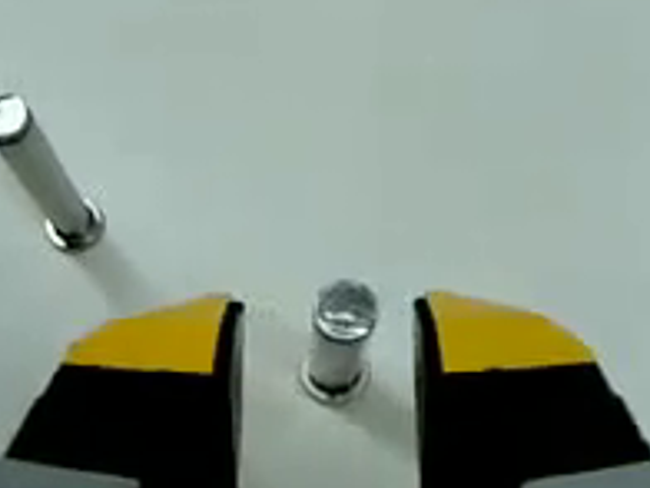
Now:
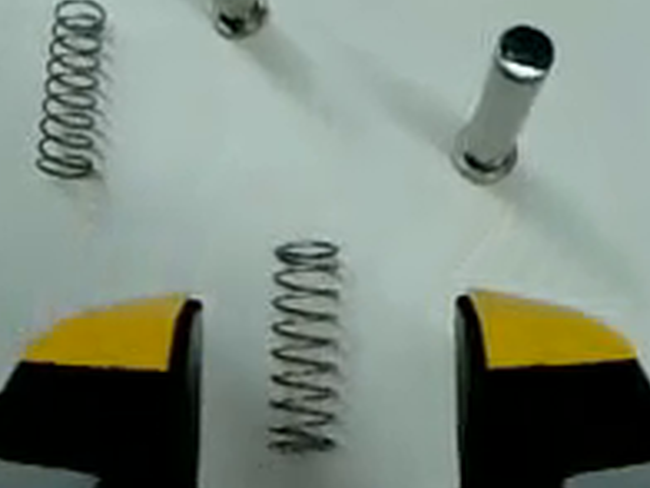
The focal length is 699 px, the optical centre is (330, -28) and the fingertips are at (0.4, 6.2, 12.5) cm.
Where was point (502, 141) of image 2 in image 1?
[345, 367]
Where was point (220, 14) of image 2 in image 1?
[55, 228]
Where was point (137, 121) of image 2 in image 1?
out of view
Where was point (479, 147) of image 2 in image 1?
[322, 373]
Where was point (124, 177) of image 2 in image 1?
out of view
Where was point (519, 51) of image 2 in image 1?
[338, 310]
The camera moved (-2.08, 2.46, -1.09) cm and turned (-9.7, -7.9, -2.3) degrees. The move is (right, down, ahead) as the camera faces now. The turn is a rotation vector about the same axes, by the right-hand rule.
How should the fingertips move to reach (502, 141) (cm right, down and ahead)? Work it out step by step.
Same point in image 1: (345, 367)
Lens distortion: too large to triangulate
Estimated depth ≈ 15.6 cm
Right of the camera ≈ 4.0 cm
Down from the camera ≈ 3.9 cm
Offset = (right, down, depth) - fingertips = (4.0, 3.9, 15.6) - (0.4, 6.2, 12.5) = (3.6, -2.3, 3.1) cm
Between the fingers? no
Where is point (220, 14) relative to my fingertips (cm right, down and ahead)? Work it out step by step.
Same point in image 1: (55, 228)
Lens distortion: too large to triangulate
Estimated depth ≈ 19.9 cm
Right of the camera = (x - centre x) * depth / focal length = (220 - 330) * 19.9 / 699 = -3.1 cm
Down from the camera = (y - centre y) * depth / focal length = (14 - (-28)) * 19.9 / 699 = 1.2 cm
Offset = (right, down, depth) - fingertips = (-3.1, 1.2, 19.9) - (0.4, 6.2, 12.5) = (-3.5, -5.0, 7.4) cm
Between the fingers? no
